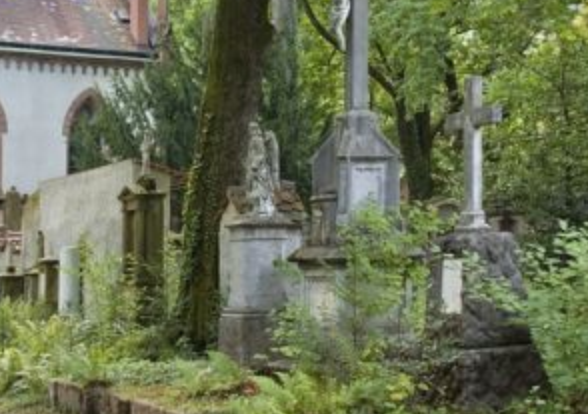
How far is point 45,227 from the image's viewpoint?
18.8 meters

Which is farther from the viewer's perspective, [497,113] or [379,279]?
[497,113]

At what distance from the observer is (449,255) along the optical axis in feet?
28.8

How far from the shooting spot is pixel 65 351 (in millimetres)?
11257

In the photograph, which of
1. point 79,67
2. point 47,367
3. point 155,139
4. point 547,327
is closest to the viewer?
point 547,327

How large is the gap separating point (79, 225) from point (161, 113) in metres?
5.61

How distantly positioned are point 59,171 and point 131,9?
5.69 meters

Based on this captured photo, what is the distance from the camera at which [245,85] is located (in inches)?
464

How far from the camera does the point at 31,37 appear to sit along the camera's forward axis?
32.3 meters

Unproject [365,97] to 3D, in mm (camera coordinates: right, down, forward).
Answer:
(677, -1062, 11129)

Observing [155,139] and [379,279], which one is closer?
[379,279]

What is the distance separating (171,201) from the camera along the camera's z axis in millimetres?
14387

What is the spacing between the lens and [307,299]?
406 inches

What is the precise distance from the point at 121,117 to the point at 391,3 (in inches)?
268

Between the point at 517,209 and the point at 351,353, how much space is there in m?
12.1

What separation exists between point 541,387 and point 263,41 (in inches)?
224

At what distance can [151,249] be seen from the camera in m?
13.7

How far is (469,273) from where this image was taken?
7.31 metres

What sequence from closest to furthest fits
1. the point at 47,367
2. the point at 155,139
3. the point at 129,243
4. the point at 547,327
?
the point at 547,327 < the point at 47,367 < the point at 129,243 < the point at 155,139

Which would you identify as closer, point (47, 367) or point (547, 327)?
point (547, 327)

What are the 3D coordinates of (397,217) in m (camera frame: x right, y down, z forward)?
(0.77, 0.07, 8.95)

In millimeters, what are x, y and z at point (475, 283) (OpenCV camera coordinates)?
(1085, 451, 7220)

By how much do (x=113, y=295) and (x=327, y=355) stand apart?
5.01m
